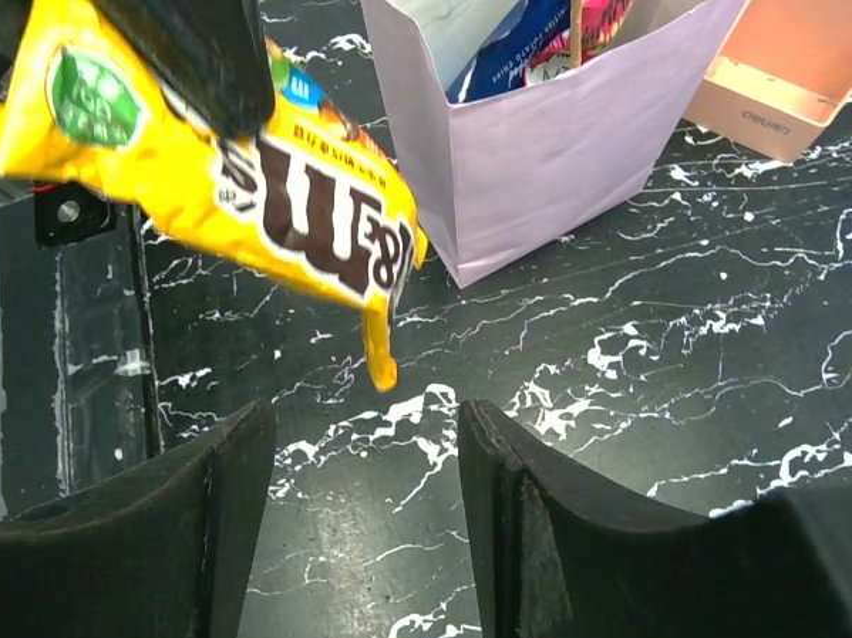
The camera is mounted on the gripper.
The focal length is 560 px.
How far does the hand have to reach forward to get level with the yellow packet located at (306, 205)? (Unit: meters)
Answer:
About 0.012 m.
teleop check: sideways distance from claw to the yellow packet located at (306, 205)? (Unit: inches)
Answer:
0.4 in to the left.
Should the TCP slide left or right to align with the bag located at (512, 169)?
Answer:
Right.
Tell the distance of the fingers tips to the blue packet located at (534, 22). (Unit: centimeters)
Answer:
About 20.5 cm.
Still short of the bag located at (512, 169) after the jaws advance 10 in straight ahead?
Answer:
No.
